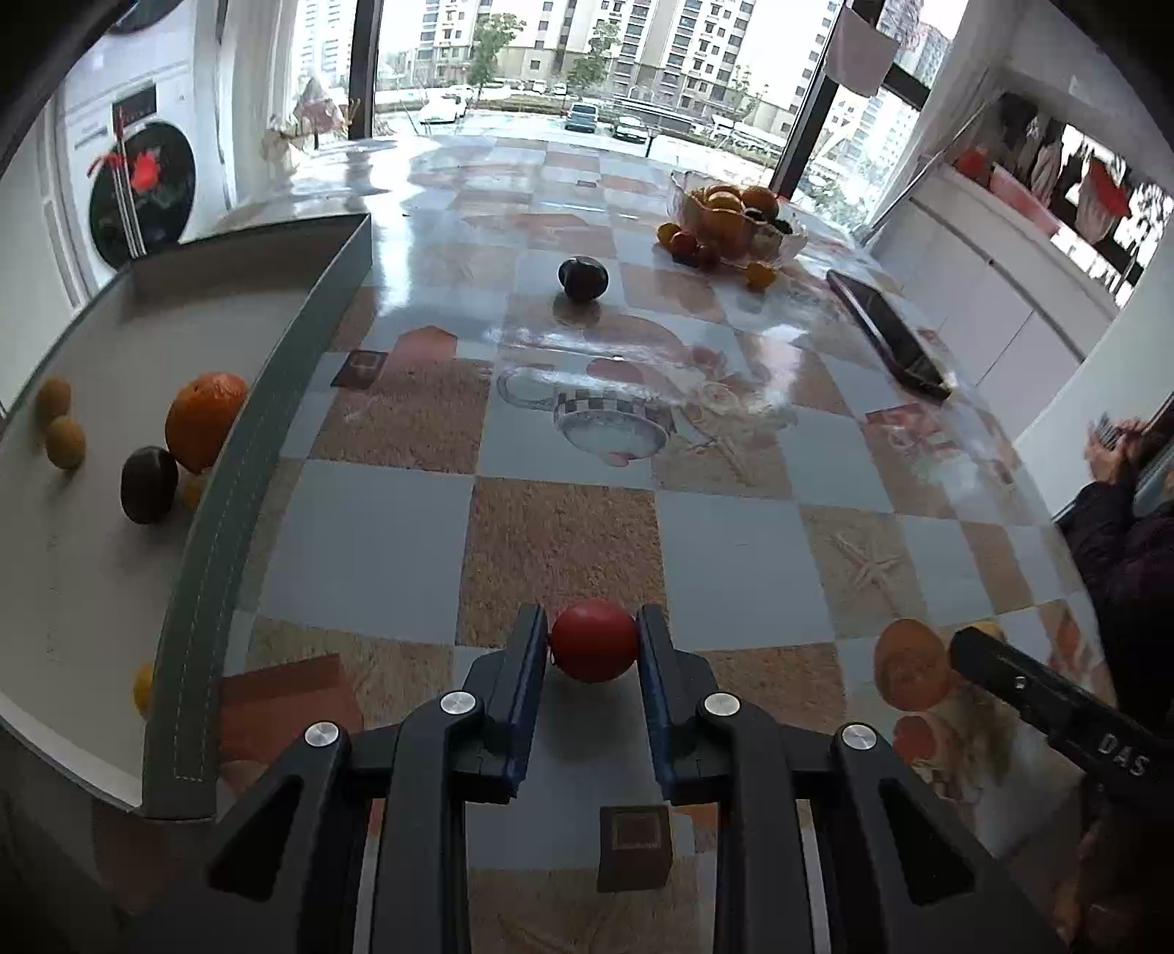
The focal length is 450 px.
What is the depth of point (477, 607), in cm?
12.9
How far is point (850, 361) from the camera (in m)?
0.27
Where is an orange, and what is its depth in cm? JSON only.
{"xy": [205, 428], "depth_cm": 10.9}
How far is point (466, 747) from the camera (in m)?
0.07
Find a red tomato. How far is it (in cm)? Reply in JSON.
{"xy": [593, 634], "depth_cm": 10.1}
